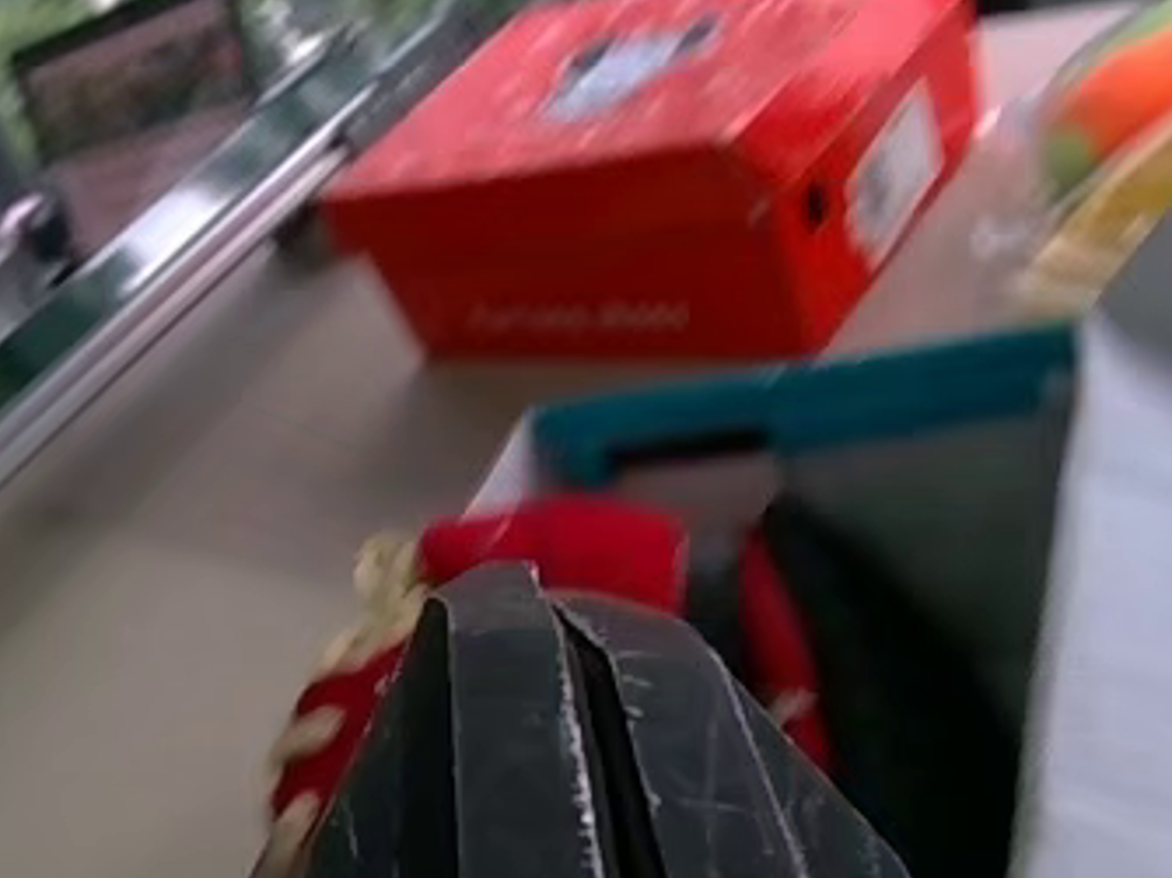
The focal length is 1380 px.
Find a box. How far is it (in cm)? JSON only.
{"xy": [680, 166], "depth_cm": 47.2}
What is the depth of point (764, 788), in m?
0.073
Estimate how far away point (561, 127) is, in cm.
53.3
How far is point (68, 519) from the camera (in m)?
0.665
